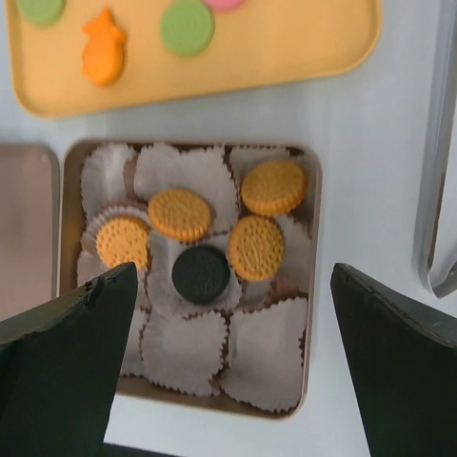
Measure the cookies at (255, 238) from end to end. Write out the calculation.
True size: about 4.7 cm
Endpoints: (255, 215), (255, 281)
Size in the image = 281 - 215 = 66 px
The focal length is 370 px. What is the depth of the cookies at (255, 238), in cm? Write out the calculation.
Depth = focal length * true size / size in the image = 370 * 4.7 / 66 = 26.3 cm
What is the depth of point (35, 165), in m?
0.336
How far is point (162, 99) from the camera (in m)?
0.303
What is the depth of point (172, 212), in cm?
27.7
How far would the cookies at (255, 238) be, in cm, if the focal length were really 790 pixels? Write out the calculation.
Depth = focal length * true size / size in the image = 790 * 4.7 / 66 = 56.3 cm
